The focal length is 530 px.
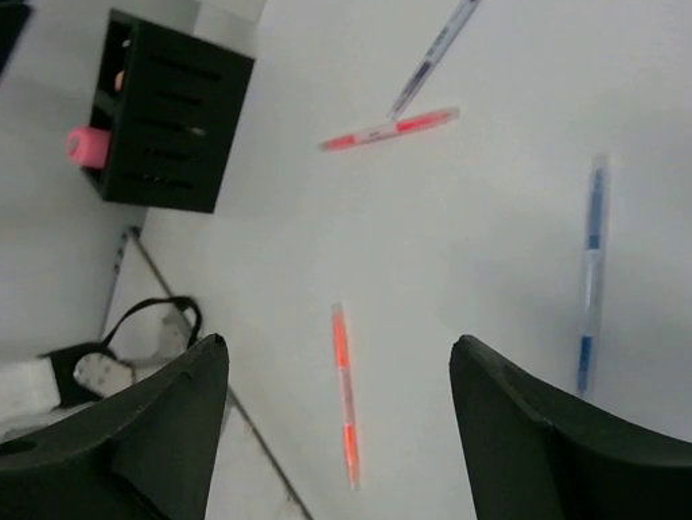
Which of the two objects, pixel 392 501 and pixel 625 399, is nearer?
pixel 625 399

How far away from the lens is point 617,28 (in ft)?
0.964

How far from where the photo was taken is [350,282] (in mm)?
448

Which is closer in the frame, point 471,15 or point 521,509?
point 521,509

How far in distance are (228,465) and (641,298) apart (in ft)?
1.507

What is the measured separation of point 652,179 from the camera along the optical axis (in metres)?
0.275

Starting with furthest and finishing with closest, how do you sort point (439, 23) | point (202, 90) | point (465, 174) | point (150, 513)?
point (202, 90)
point (439, 23)
point (465, 174)
point (150, 513)

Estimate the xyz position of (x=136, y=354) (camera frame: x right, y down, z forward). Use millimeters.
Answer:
(-312, 141, 785)

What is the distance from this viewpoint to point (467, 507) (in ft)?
1.137

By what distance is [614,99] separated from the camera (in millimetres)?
292

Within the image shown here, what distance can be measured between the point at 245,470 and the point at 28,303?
0.545m

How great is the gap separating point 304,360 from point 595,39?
0.340 metres

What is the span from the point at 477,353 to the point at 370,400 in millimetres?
313

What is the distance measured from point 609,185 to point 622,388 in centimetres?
11.1

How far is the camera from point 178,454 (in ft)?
0.337

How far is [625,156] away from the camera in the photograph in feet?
0.938

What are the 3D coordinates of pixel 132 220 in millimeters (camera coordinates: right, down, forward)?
(-359, -67, 892)

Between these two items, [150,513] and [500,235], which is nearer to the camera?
[150,513]

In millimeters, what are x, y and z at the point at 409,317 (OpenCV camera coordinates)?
(48, 43, 396)

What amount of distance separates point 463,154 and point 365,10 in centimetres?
17.9

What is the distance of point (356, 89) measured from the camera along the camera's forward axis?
0.459 meters

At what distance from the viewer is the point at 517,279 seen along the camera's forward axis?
13.01 inches

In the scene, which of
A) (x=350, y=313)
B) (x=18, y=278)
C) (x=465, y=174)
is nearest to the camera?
(x=465, y=174)
